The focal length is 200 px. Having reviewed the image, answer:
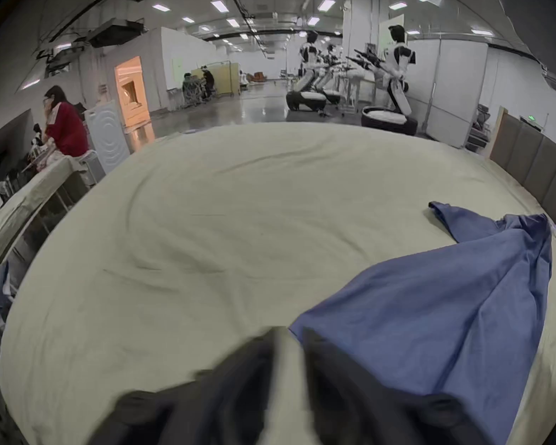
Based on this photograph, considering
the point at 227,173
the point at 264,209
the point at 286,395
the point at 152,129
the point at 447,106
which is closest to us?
the point at 286,395

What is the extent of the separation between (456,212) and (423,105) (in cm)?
368.7

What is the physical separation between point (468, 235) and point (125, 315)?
55.0 cm

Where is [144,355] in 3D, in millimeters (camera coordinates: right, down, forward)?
(-145, 134, 150)

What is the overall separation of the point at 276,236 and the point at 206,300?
0.413ft

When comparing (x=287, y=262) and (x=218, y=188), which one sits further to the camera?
(x=218, y=188)

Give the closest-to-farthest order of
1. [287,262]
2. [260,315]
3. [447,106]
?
[260,315] < [287,262] < [447,106]

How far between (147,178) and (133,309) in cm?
39.5

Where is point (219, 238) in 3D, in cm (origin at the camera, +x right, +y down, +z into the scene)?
(-8.3, 2.1, 28.0)

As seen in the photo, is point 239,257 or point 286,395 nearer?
point 286,395

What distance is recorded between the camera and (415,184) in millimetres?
396

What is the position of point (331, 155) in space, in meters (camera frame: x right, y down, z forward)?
(0.138, -0.181, 0.506)

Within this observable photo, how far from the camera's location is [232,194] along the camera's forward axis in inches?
14.45

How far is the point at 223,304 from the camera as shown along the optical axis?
0.201 meters

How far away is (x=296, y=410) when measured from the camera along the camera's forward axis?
116 mm

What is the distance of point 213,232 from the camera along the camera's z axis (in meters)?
0.290

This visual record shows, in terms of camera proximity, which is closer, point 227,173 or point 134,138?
point 227,173

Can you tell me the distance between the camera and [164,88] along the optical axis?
500.2 centimetres

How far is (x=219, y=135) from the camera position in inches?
27.72

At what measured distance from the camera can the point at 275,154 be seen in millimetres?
511

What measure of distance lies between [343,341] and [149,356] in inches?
7.69

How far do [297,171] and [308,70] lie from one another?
143.43 inches

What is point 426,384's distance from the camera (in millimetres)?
102
